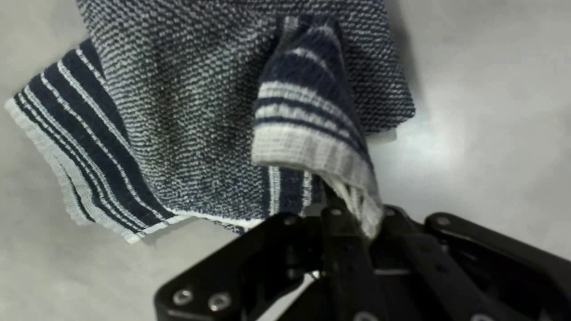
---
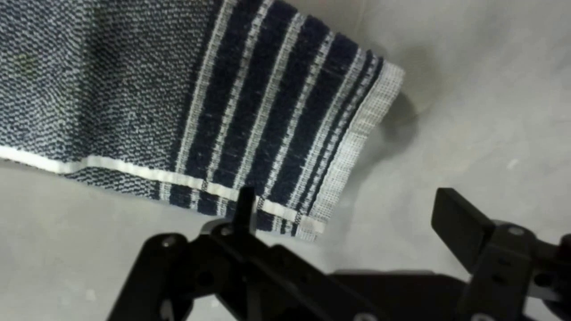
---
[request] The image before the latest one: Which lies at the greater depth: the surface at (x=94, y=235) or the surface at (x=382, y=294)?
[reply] the surface at (x=94, y=235)
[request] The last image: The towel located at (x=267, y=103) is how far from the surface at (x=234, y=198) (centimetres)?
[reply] 6.7 cm
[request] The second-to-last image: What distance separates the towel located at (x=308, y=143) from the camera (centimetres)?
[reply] 12.5 cm
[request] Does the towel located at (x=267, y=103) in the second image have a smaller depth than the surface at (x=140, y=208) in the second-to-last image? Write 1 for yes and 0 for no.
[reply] 1
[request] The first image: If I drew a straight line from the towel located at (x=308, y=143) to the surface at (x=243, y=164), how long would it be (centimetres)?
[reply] 6.1 cm
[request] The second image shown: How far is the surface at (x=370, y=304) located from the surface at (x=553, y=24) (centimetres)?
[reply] 23.5 cm
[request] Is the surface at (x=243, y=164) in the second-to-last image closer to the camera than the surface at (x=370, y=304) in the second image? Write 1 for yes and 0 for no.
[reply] 0
